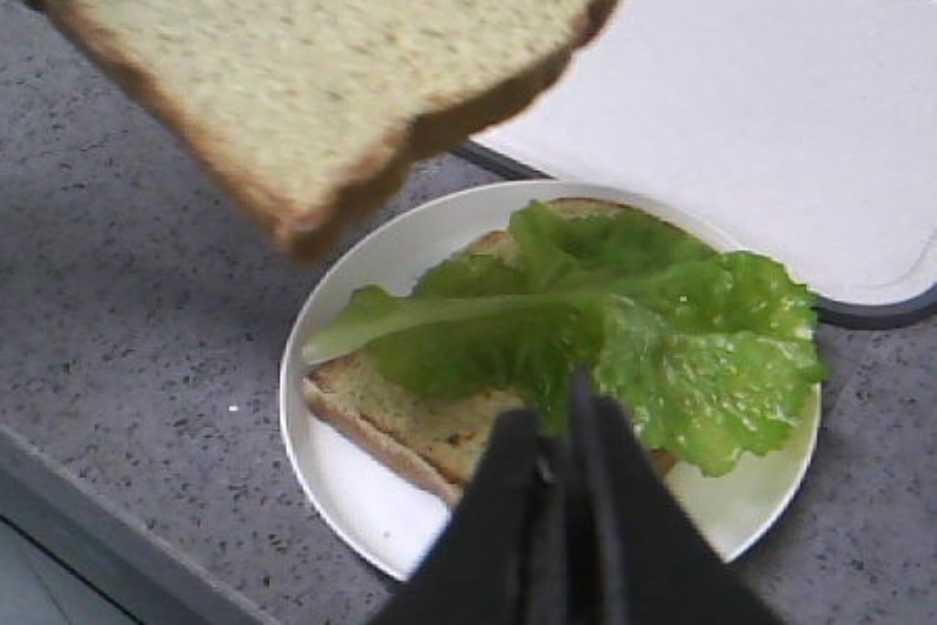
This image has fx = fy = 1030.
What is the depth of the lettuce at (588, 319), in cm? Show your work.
Actual span ~ 14.1 cm
Edges: (424, 275), (819, 382)
Span in pixels = sqrt((819 - 424)**2 + (382 - 275)**2) = 409 px
Depth = focal length * actual span / span in pixels = 1030 * 14.1 / 409 = 35.5 cm
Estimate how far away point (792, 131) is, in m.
0.48
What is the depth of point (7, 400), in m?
0.37
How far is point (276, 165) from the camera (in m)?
0.24
